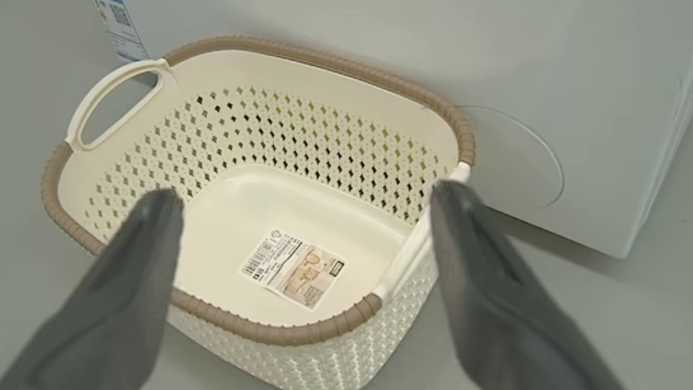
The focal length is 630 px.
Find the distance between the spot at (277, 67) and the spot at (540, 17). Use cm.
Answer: 23.6 cm.
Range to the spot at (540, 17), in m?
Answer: 0.360 m.
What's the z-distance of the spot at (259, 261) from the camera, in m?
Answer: 0.545 m.
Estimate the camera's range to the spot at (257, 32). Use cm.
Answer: 53.0 cm.
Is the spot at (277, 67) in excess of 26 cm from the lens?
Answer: Yes.
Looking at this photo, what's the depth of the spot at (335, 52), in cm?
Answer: 49.4 cm.
